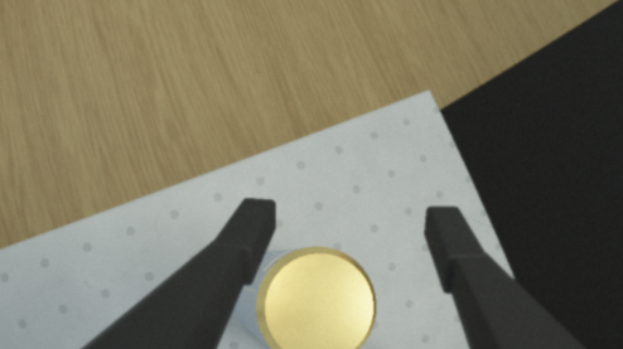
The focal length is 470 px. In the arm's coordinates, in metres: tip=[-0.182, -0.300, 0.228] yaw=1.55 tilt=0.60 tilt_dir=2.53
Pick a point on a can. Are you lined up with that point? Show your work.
Can: at (309, 305)
Going straight down, the gripper lands at: (240, 246)
Error right in the picture ≈ 0.021 m
Error up in the picture ≈ -0.034 m
Picture right, in the arm's axes = (cos(yaw), sin(yaw)) = (cos(1.55), sin(1.55)) = (0.021, 1.000)
Picture up, in the arm's axes = (-sin(yaw), cos(yaw)) = (-1.000, 0.021)
Move = error right × picture right + error up × picture up = 0.021 × (0.021, 1.000) + (-0.034) × (-1.000, 0.021) = (0.034, 0.020) m
Goal = tip + move = (-0.182, -0.300) + (0.034, 0.020) = (-0.148, -0.280) m
Distance to move = √(0.034² + 0.020²) = 0.039 m
Lined up (within 0.02 m)? 0.039 ≥ 0.02, so no
